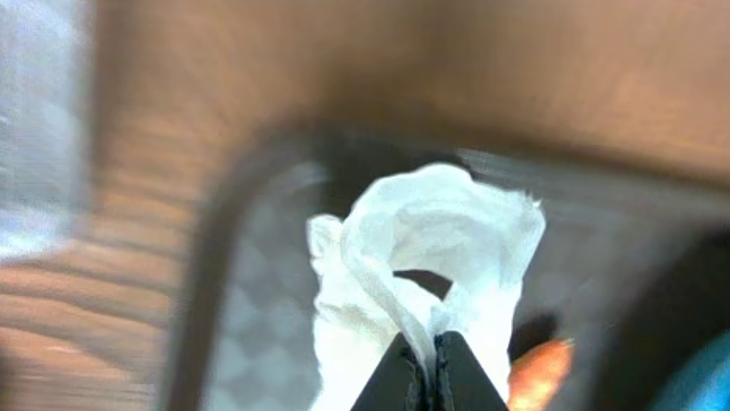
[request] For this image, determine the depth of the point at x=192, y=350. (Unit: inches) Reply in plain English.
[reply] The depth is 7.9 inches.
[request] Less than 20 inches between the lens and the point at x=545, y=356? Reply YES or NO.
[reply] YES.
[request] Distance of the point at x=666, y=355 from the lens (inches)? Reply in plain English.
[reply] It's 7.8 inches away.
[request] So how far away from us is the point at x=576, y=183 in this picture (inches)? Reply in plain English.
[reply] It's about 8.0 inches away.
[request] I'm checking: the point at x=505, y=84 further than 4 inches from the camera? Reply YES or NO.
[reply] YES.
